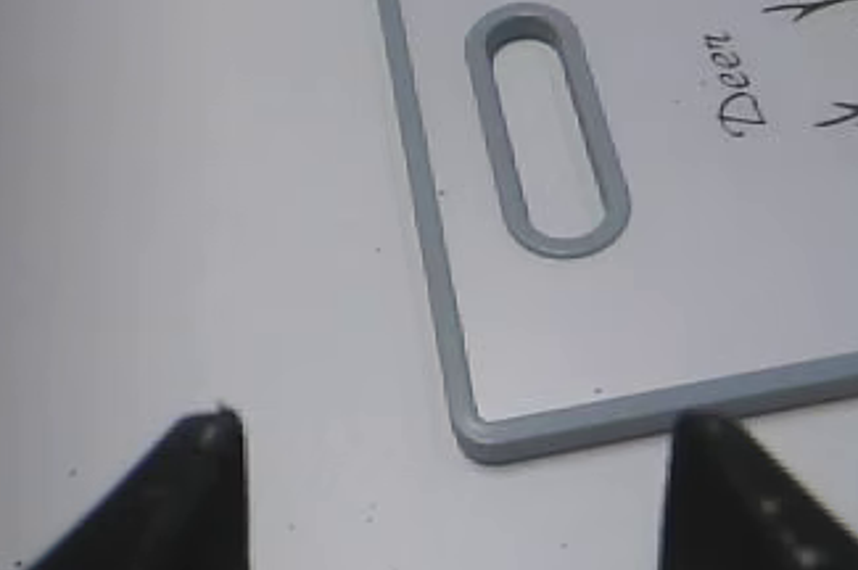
- whats the distance gripper tips -> the grey handle located at (513, 22)
Roughly is fine. Use a full sentence.
- The gap from the gripper tips to the grey handle located at (513, 22) is around 0.34 m.
- What advance is still needed to bring the fingertips level with the board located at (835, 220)? Roughly is fine. Use a full sentence.
- Ignoring sideways offset, the board is ahead of the fingertips along the gripper's pointing direction by 0.25 m.
- Where is the board left-right relative to the gripper fingers, and how far? Roughly is fine. Use a full sentence.
- The lateral move that lines the hand up with the board is 0.12 m to the right.
